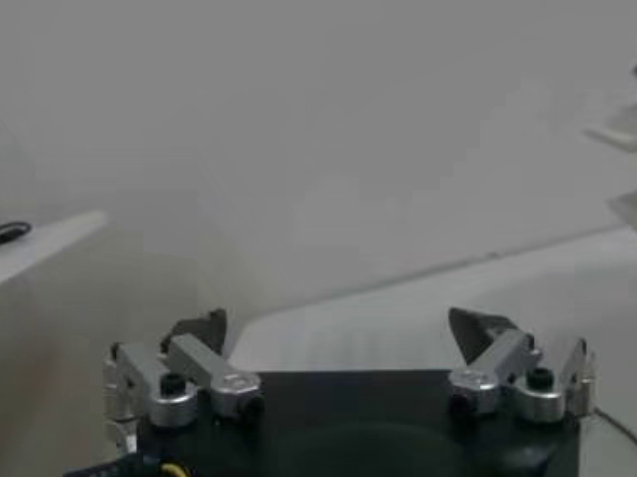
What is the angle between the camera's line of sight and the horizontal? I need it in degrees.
15 deg
